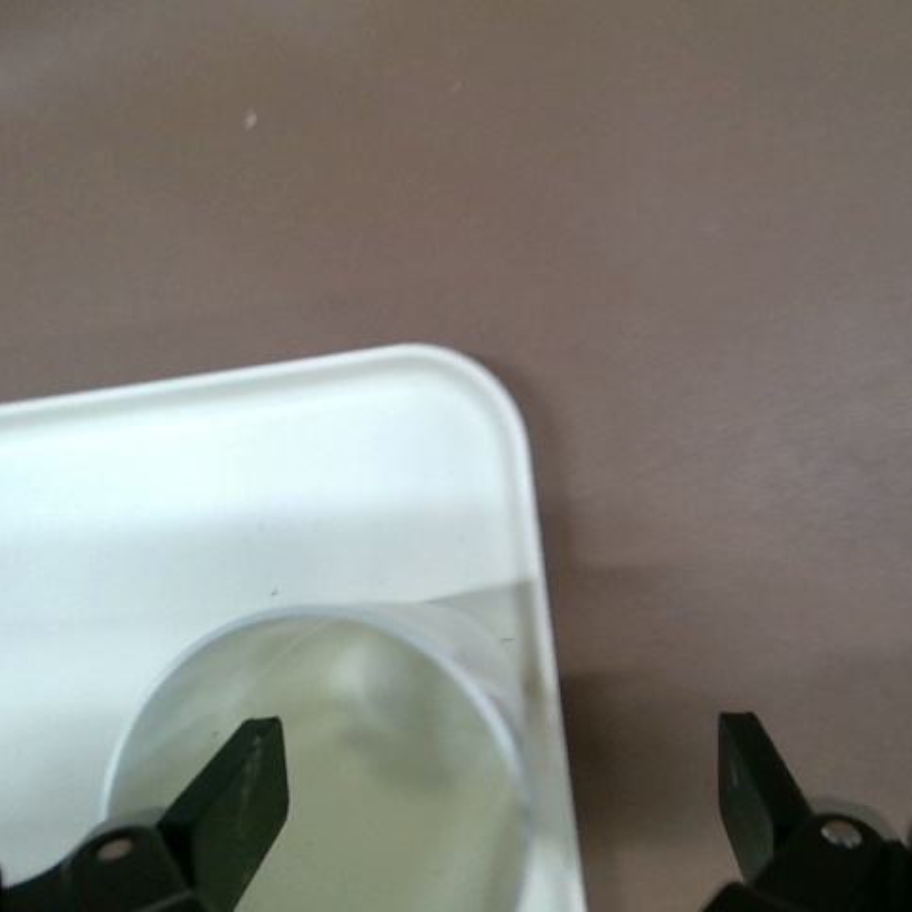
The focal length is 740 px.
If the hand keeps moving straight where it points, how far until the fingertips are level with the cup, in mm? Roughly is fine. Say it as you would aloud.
forty-one millimetres
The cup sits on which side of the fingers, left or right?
left
